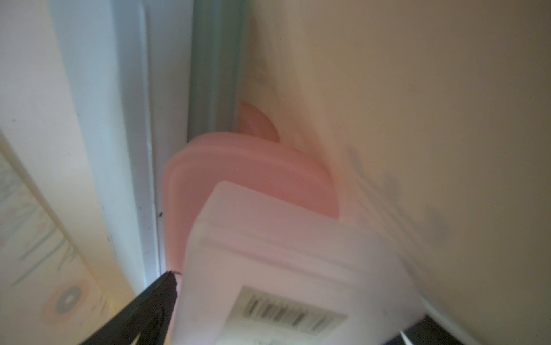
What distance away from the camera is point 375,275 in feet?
0.237

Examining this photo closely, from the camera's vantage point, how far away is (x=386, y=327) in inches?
2.77

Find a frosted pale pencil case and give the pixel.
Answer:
[283, 253]

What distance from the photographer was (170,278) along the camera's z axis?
0.296ft

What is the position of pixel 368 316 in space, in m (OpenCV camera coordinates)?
(0.035, 0.048, 0.069)

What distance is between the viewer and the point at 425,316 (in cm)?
6.6

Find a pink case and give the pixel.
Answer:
(253, 173)

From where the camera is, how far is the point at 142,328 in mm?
71

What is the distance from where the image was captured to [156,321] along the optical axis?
8.1 centimetres

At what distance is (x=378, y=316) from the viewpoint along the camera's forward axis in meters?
0.069

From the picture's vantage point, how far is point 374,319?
0.227 feet

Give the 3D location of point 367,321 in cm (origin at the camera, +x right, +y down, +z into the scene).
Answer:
(3.4, 5.0, 6.9)
